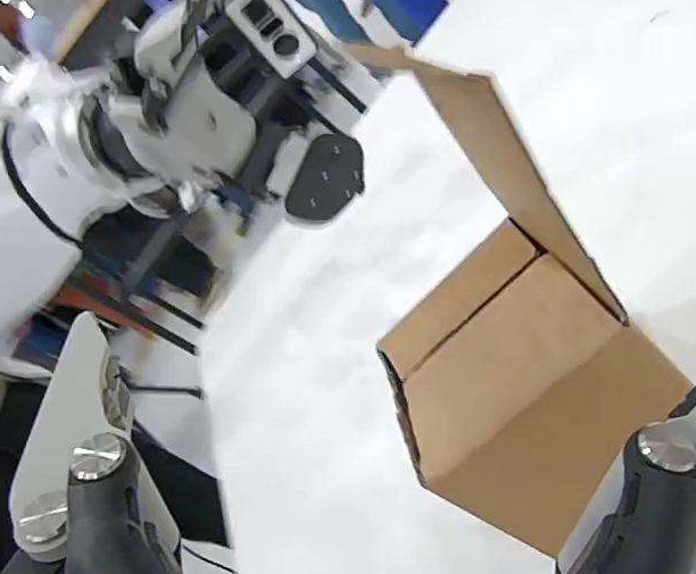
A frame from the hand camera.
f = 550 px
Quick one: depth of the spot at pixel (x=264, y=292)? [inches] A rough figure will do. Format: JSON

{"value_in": 26}

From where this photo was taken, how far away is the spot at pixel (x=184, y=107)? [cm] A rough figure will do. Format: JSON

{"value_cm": 29}

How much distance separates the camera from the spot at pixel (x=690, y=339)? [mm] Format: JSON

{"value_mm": 206}

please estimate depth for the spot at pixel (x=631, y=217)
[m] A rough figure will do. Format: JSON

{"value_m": 0.27}

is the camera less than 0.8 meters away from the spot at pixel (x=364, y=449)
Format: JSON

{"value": true}

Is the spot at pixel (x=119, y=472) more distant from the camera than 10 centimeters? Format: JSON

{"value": false}

